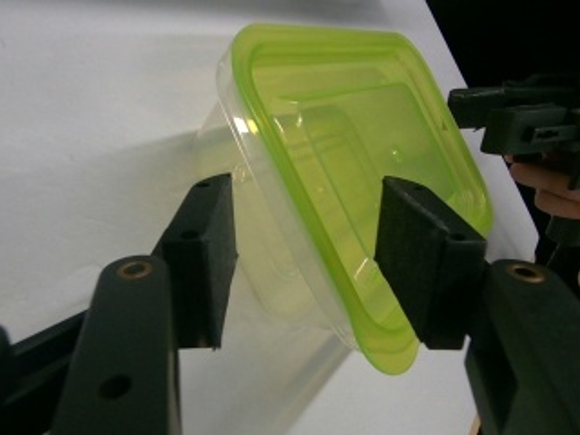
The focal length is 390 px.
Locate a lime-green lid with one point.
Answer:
(350, 154)

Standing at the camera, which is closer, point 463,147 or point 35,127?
point 35,127

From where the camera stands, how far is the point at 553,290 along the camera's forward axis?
7.0cm

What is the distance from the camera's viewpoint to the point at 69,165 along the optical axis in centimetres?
11.8

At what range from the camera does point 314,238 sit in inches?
4.27

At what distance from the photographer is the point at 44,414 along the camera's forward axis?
6.1cm

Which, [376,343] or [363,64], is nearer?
[376,343]

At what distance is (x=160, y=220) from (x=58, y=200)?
3.2cm

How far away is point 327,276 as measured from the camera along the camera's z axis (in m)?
0.108

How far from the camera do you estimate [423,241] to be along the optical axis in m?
0.085

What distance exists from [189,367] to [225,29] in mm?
156

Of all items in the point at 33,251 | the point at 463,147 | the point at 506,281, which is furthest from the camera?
the point at 463,147

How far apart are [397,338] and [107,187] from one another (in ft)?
0.333

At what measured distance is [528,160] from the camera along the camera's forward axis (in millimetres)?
269

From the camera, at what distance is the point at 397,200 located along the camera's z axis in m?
0.099

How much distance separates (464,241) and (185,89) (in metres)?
0.129

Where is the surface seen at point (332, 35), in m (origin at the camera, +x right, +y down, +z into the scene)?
(0.017, -0.073, 0.158)

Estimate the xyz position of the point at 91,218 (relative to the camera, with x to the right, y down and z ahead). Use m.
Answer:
(-0.060, 0.000, 0.118)
